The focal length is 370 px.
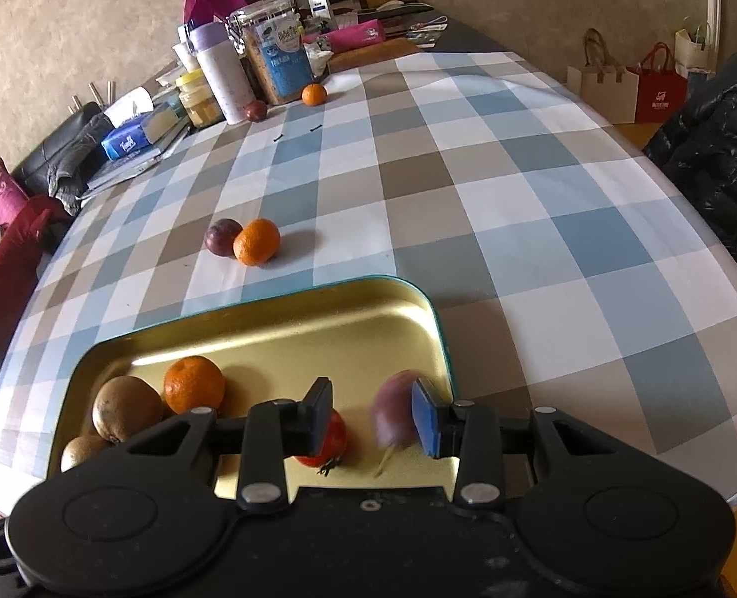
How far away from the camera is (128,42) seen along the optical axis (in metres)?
1.18

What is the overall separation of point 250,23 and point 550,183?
19.17 inches

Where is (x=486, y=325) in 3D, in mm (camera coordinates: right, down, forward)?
(72, 16, 221)

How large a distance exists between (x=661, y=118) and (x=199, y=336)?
2.34 meters

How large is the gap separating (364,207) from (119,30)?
1864 mm

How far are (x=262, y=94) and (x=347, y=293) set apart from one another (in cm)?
51.1

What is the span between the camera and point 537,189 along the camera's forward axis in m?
0.28

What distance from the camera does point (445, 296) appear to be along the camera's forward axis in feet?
0.79

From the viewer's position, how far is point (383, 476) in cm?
18.0

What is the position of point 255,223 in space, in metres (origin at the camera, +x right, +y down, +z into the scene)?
(-0.092, -0.061, 0.289)

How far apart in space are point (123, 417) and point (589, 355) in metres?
0.29

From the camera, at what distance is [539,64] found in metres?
1.41

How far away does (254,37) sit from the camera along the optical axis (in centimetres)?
44.9

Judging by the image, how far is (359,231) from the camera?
302 mm

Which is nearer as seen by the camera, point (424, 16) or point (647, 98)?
point (424, 16)

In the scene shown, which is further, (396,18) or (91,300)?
(396,18)

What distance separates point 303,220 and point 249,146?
0.761 feet

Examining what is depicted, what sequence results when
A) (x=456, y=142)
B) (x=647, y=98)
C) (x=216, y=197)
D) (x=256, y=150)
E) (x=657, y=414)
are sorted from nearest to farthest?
(x=657, y=414) → (x=456, y=142) → (x=216, y=197) → (x=256, y=150) → (x=647, y=98)

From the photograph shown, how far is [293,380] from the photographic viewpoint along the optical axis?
228 mm

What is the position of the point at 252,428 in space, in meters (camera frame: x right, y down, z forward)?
(-0.026, 0.029, 0.078)

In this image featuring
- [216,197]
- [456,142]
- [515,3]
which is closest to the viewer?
[456,142]

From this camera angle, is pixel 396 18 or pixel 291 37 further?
pixel 396 18

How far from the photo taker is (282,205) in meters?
0.36
